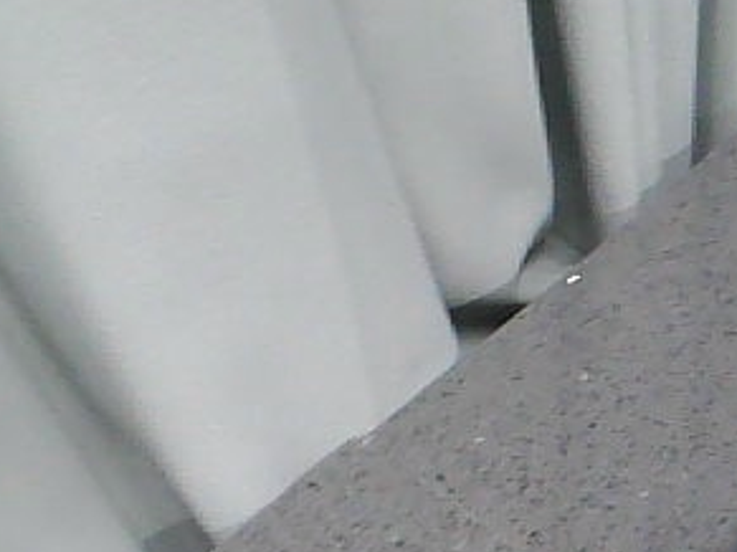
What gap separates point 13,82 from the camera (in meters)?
0.337

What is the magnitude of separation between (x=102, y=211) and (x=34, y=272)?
0.031 m

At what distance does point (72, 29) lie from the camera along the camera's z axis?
331 millimetres

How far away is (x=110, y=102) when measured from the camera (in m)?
0.347

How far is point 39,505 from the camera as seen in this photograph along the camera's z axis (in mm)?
397

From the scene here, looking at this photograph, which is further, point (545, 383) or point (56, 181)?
point (545, 383)

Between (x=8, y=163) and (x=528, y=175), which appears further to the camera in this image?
(x=528, y=175)

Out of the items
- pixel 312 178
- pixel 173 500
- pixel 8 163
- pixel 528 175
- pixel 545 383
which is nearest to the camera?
pixel 8 163

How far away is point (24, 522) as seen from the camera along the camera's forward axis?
1.294 feet

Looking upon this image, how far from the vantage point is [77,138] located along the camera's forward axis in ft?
1.149

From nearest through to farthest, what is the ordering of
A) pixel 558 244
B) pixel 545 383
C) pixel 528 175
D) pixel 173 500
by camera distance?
pixel 173 500
pixel 545 383
pixel 528 175
pixel 558 244

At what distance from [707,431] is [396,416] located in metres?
0.120

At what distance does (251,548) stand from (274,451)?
0.114 feet

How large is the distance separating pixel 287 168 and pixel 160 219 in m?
0.040

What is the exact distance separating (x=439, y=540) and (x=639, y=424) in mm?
90

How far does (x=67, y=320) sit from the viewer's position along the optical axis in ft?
1.288

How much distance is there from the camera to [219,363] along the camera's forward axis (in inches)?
16.41

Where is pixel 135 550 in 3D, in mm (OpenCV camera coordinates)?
(-79, 95, 441)

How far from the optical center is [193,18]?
0.342 meters

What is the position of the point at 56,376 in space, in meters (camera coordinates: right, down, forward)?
(-0.097, 0.032, 0.408)

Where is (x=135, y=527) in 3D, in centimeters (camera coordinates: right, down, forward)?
(-8.1, 8.9, 45.2)

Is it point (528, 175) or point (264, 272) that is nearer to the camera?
point (264, 272)

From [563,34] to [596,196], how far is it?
0.291 ft
